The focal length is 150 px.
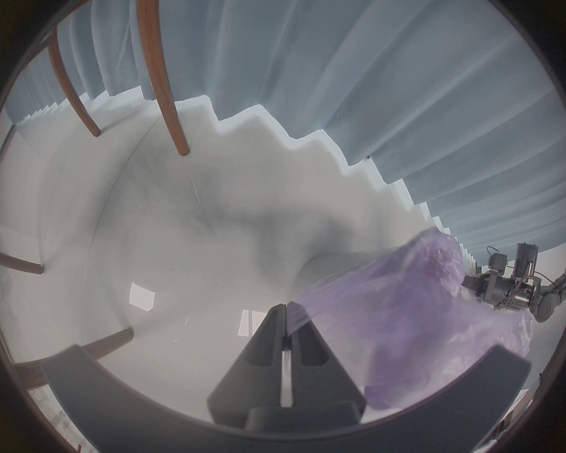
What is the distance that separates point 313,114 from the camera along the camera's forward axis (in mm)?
312

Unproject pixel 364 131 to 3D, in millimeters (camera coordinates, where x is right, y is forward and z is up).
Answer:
(214, 328, 250)

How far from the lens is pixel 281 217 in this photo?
0.346 m

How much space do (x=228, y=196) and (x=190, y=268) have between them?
0.167m

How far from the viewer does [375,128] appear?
0.301 metres

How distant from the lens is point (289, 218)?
13.88 inches

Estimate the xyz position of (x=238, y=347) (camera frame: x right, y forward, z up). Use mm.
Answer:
(-89, 250, -243)

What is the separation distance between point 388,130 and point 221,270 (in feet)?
1.586

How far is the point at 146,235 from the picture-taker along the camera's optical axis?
0.246 metres

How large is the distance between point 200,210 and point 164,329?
0.837 feet

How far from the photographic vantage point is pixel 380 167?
1.419 feet

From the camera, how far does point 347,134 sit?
0.376 m

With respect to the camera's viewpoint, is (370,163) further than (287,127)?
Yes

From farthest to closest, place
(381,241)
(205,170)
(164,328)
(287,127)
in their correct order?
(381,241)
(287,127)
(205,170)
(164,328)

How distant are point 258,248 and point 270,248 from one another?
0.081ft

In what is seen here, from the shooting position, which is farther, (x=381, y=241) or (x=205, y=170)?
(x=381, y=241)

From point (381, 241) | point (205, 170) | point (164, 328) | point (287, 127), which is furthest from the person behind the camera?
point (381, 241)

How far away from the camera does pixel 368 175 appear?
482 millimetres

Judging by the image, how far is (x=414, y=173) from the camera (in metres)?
0.451

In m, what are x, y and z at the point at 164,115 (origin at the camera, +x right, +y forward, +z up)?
(-0.212, 0.191, 0.201)

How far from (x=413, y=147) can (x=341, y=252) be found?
0.369 m

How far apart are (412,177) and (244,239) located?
64.3 centimetres

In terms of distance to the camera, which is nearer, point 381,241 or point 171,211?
point 171,211
